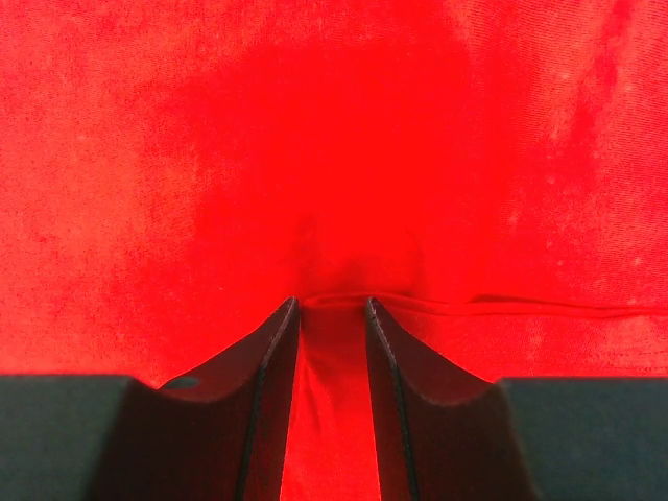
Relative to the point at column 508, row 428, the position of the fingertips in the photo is higher.
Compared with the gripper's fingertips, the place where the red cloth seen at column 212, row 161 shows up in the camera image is higher.
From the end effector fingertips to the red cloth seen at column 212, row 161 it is 7cm.
